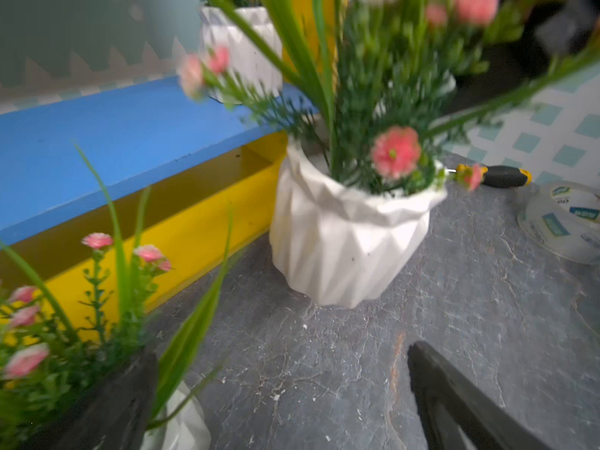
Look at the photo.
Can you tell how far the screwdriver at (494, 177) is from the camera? 0.438 metres
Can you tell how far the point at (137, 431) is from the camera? 0.082 metres
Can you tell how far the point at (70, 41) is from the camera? 0.369 metres
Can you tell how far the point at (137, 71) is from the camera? 0.457 metres
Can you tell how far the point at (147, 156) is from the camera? 0.188 metres
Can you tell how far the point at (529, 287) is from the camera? 0.311 metres
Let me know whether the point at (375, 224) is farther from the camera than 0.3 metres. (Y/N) N
